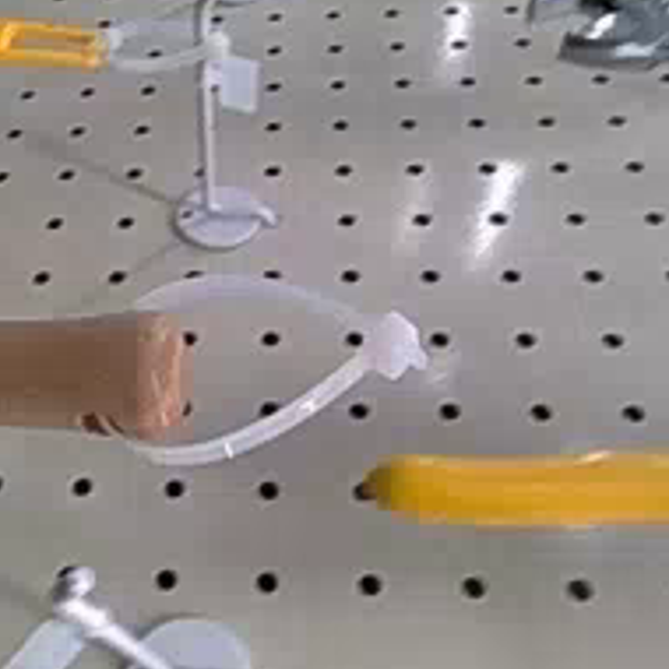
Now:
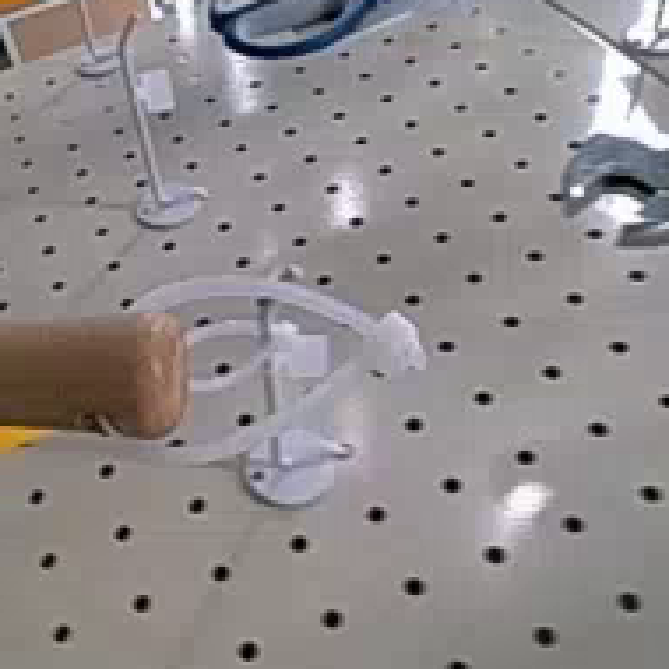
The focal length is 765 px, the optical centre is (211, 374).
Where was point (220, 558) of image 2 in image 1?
[122, 266]
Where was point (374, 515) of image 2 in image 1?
[271, 279]
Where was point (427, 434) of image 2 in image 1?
[354, 232]
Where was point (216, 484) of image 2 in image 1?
[151, 212]
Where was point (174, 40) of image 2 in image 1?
out of view
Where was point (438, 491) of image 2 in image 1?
[336, 276]
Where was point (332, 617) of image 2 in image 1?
[190, 340]
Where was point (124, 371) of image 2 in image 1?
moved
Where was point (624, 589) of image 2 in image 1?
[452, 401]
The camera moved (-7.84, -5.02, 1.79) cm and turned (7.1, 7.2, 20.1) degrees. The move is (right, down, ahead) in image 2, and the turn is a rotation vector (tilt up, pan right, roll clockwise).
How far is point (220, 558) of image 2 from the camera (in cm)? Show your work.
Same point in image 1: (122, 266)
Lens distortion: small
Corrected for the turn = (122, 266) rotated by (-7.1, -7.2, -20.1) degrees = (9, 413)
Parallax in x = 9 - 220 = -211 px
Pixels from centre = 9 - 211 = -202 px
Depth = (focal length * move right - pixels from centre * move ahead) / parallax = (765 * (-7.84) - (-202) * 1.79) / (-211) = (-5997.6 - (-361.58)) / (-211) = -5636.02 / (-211) = 26.7 cm
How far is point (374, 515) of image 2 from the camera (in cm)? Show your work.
Same point in image 1: (271, 279)
Lens distortion: small
Corrected for the turn = (271, 279) rotated by (-7.1, -7.2, -20.1) degrees = (157, 374)
Parallax in x = 157 - 374 = -217 px
Pixels from centre = 157 - 211 = -54 px
Depth = (focal length * move right - pixels from centre * move ahead) / parallax = (765 * (-7.84) - (-54) * 1.79) / (-217) = (-5997.6 - (-96.66)) / (-217) = -5900.94 / (-217) = 27.2 cm
